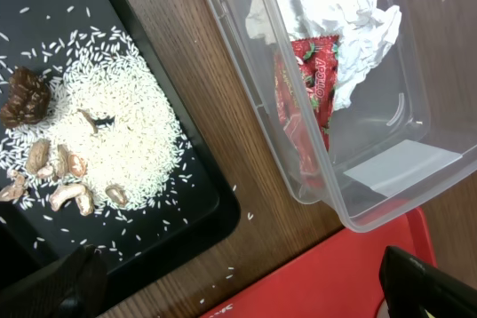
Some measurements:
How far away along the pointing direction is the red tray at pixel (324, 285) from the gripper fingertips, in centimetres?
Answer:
17.2 centimetres along the approach axis.
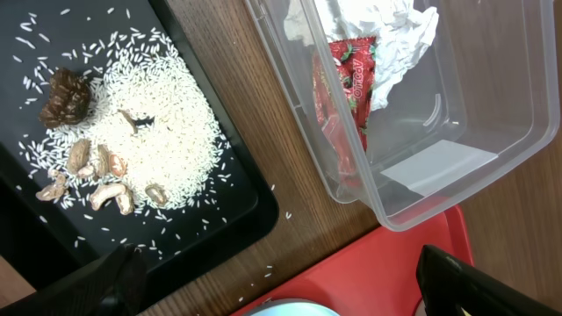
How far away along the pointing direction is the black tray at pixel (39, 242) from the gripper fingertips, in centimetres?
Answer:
10.7 centimetres along the approach axis.
